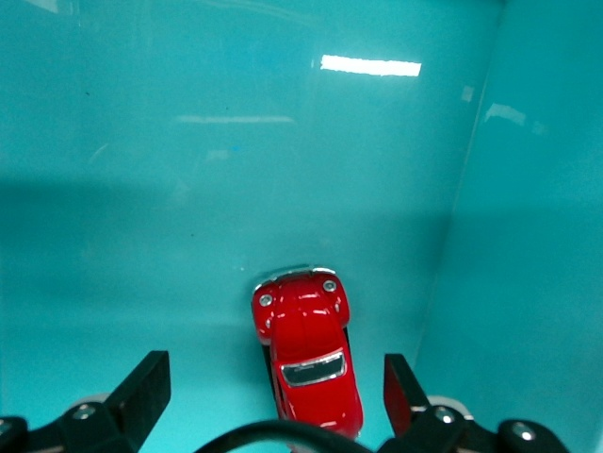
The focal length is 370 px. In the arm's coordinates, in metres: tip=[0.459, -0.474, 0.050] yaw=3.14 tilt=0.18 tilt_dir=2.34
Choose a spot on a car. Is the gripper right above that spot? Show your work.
Car: at (300, 307)
Where the gripper would land: (276, 329)
Gap right in the image ≈ 0.013 m
Gap up in the image ≈ 0.010 m
Image right, in the arm's axes = (cos(yaw), sin(yaw)) = (cos(3.14), sin(3.14)) = (-1.000, 0.002)
Image up, in the arm's axes = (-sin(yaw), cos(yaw)) = (-0.002, -1.000)
Move = gap right · image right + gap up · image up = 0.013 · (-1.000, 0.002) + 0.010 · (-0.002, -1.000) = (-0.013, -0.010) m
Target = tip + move = (0.459, -0.474) + (-0.013, -0.010) = (0.446, -0.484) m
Distance to move = √((-0.013)² + (-0.010)²) = 0.016 m
Lined up (within 0.02 m)? 0.016 < 0.02, so yes
